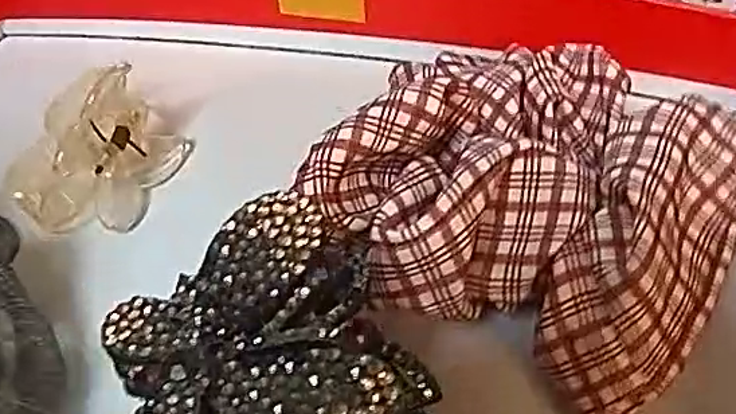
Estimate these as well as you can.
Prompt: If a vertical crop line were drawn between the plaid scrunchie and the rhinestone clip, which side, right or left, should you keep to retain the rhinestone clip?
(1) right (2) left
Response: (2) left

Prompt: Zoomed in at the bottom of this image and scrolling up, which of the rhinestone clip or the plaid scrunchie comes into view first?
(1) the rhinestone clip (2) the plaid scrunchie
Response: (1) the rhinestone clip

Prompt: From the camera's view, which side of the plaid scrunchie should you push, right or left, to slide it away from the rhinestone clip?
(1) left (2) right
Response: (1) left

Prompt: If the image were displayed upside down on a monitor, which of the rhinestone clip or the plaid scrunchie would a viewer see further up the screen?
(1) the plaid scrunchie (2) the rhinestone clip
Response: (2) the rhinestone clip

Prompt: If a portrait-mode effect kept the foreground crisp and blurred the background, which of the rhinestone clip or the plaid scrunchie would end up sharper?
(1) the plaid scrunchie (2) the rhinestone clip
Response: (2) the rhinestone clip

